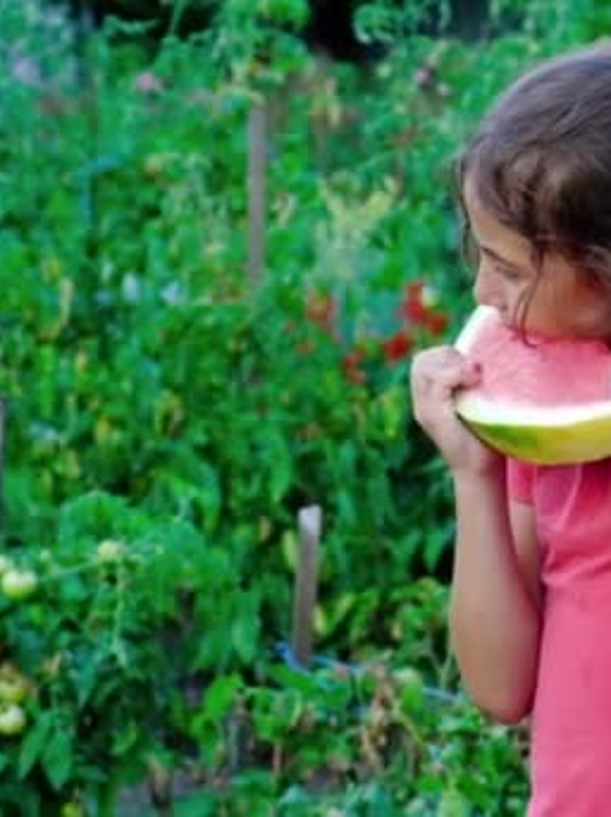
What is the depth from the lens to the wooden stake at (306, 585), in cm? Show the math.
Edge pixels: (310, 504), (300, 664)
Actual span parallel to the image plane ≈ 29.9 cm
Apparent span = sqrt((310 - 300)^2 + (664 - 504)^2) = 160 px
Focal length ≈ 2260 px
Distance = focal length * actual span / apparent span = 2260 * 29.9 / 160 = 422.3 cm
